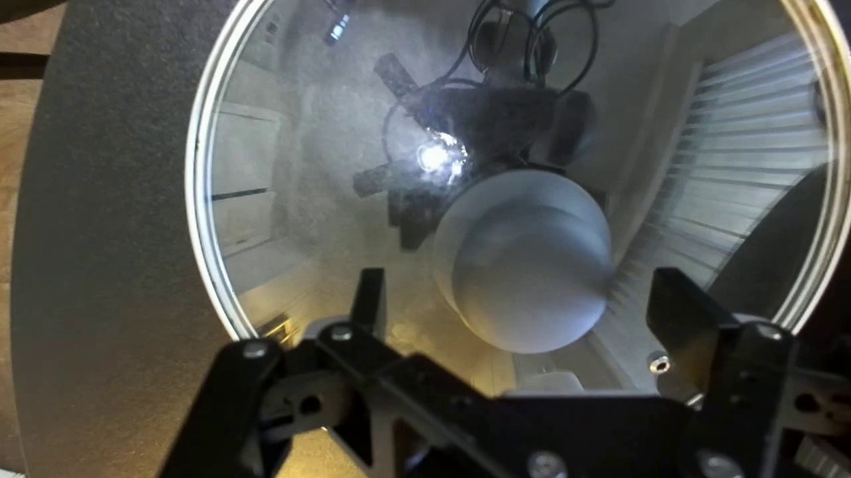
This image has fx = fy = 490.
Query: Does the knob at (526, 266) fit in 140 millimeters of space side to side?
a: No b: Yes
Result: b
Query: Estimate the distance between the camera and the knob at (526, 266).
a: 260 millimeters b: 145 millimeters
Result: b
